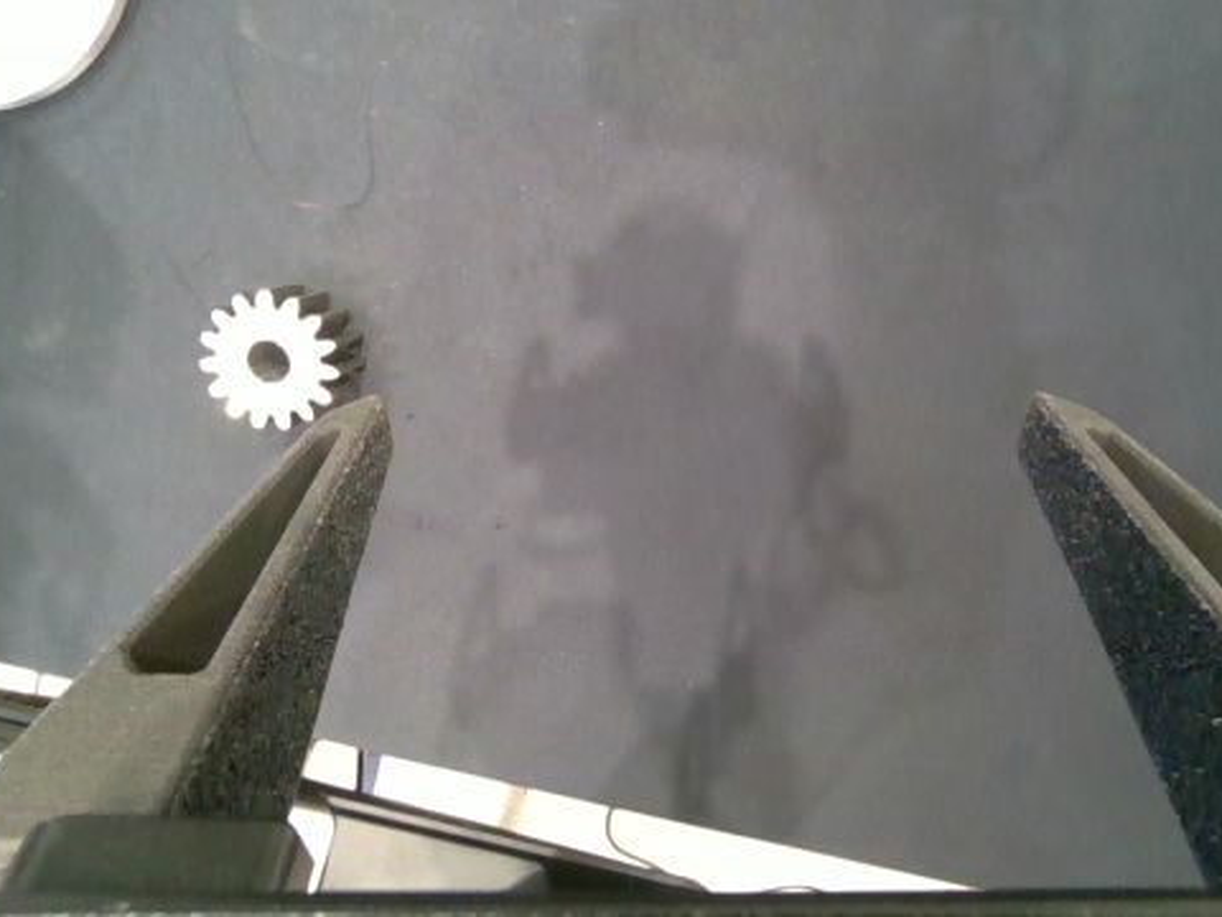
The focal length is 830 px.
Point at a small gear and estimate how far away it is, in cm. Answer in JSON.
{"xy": [281, 365], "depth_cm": 30.7}
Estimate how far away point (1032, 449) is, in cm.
12.7
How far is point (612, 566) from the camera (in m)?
0.346
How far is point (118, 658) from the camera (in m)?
0.078
